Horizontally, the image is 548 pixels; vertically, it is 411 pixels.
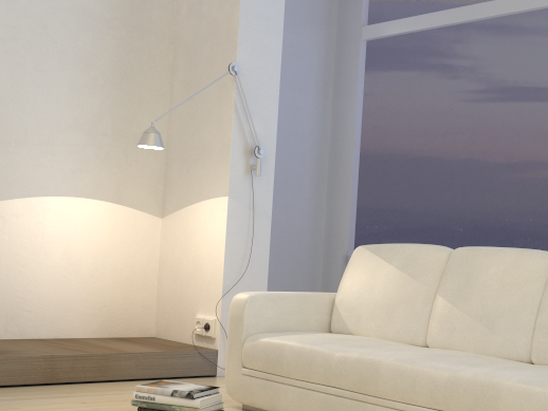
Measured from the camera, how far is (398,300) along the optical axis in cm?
454

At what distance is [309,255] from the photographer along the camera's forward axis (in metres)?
8.62

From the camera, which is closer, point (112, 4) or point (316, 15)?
point (112, 4)

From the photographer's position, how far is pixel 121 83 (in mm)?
5994

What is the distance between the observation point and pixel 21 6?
556 cm

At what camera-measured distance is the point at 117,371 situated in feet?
17.0

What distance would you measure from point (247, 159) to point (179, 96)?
735 millimetres

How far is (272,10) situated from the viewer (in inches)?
231

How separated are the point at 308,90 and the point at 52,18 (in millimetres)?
3352

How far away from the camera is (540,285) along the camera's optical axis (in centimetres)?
402

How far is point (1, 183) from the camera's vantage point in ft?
18.0

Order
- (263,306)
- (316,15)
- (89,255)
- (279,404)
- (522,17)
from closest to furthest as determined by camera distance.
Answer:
(279,404), (263,306), (89,255), (316,15), (522,17)

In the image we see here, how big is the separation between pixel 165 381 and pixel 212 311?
4.89 ft

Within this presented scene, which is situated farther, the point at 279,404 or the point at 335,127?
the point at 335,127

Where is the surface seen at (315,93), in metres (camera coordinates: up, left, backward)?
(1.03, -0.39, -8.67)

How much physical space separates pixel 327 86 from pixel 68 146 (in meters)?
3.56

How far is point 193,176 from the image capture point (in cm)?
595

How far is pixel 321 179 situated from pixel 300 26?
4.58 ft

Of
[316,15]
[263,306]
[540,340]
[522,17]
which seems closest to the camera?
[540,340]

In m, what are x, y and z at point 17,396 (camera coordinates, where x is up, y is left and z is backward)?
(-0.92, 1.24, -4.51)

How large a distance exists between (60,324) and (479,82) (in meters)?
7.48

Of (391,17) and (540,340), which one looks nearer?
(540,340)

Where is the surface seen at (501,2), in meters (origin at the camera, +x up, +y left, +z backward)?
(1.59, -1.79, -7.39)
